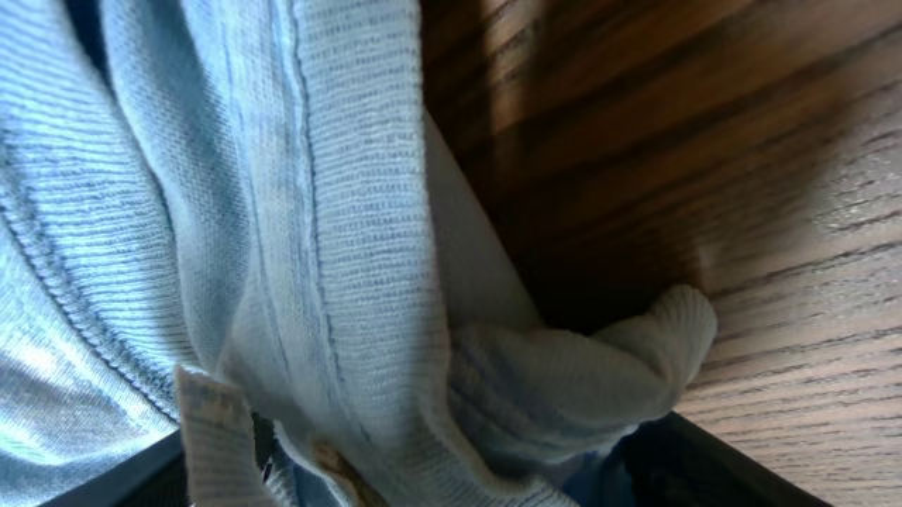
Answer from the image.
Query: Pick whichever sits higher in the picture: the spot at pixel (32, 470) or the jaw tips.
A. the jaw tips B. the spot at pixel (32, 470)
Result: A
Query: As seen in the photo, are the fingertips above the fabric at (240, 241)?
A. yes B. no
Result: B
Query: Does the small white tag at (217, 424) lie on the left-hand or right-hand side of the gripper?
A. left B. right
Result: A
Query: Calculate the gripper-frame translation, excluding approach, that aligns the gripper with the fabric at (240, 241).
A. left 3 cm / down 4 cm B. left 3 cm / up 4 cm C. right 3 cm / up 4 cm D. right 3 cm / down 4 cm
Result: B
